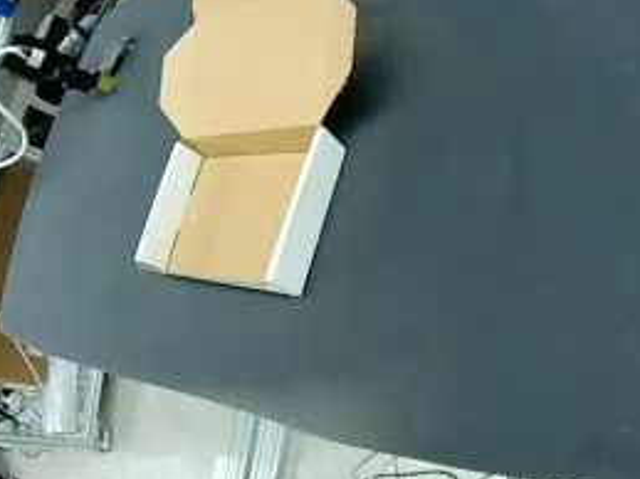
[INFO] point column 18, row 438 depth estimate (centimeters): 138.3
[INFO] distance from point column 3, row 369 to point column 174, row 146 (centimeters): 136.7
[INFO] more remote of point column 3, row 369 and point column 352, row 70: point column 3, row 369
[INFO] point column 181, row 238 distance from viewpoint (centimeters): 55.7
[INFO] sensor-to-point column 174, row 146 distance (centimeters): 62.9
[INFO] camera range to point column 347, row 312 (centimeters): 40.5
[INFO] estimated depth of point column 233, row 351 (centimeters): 46.0
